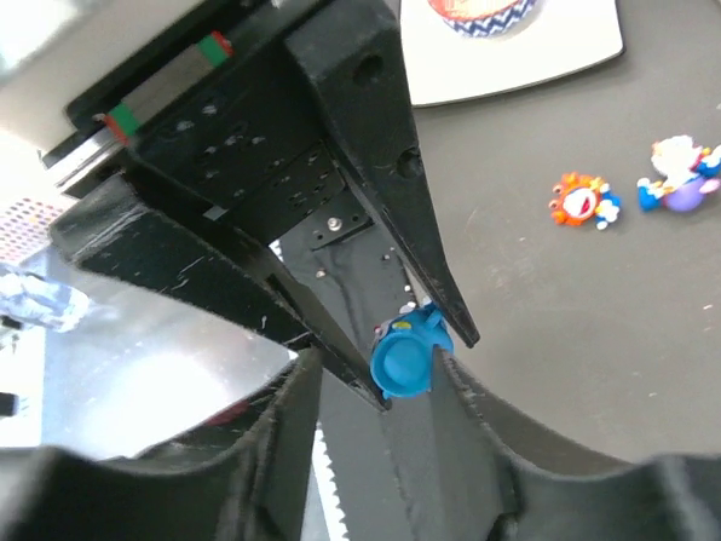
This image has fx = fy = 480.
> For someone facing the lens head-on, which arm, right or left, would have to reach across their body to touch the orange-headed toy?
right
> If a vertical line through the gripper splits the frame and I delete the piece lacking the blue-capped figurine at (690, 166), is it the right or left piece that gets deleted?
left
